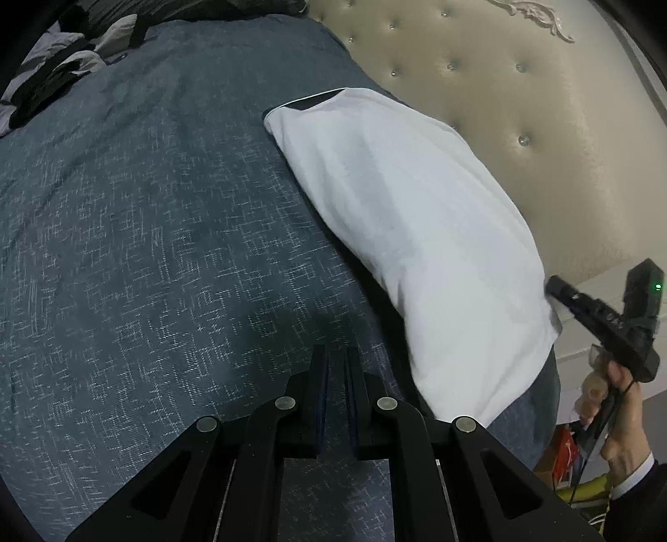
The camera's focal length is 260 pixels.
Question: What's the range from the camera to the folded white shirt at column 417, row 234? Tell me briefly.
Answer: The camera is 16.9 cm from the folded white shirt at column 417, row 234.

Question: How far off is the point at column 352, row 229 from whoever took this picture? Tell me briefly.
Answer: That's 17.6 cm.

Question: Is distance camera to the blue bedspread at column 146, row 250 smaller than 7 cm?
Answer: No

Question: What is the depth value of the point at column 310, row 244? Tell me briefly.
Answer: Maybe 20.8 cm.

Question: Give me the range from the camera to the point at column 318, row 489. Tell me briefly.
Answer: About 13.1 cm.

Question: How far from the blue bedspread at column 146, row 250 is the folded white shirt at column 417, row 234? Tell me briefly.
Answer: Close to 19.7 cm.

